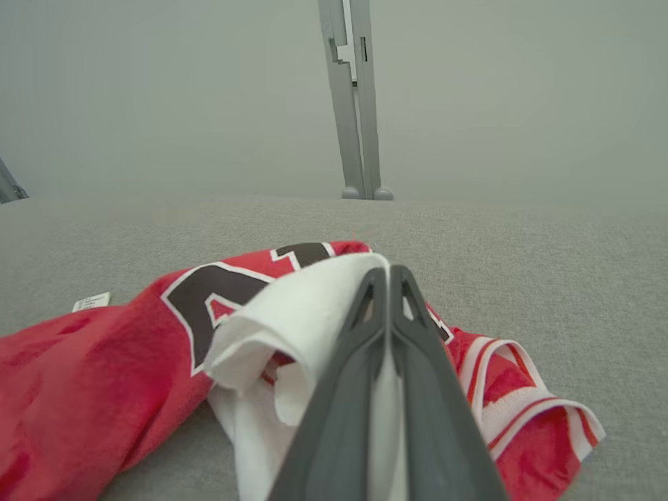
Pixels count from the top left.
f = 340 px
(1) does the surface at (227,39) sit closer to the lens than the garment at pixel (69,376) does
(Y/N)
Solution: N
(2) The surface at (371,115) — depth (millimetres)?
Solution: Roughly 606 millimetres from the viewpoint.
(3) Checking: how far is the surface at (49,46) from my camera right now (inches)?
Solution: Depth: 28.7 inches.
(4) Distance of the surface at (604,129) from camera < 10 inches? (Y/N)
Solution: N
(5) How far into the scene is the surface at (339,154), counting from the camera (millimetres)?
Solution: Somewhere near 669 millimetres.
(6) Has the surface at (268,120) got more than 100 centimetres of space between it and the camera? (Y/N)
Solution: N
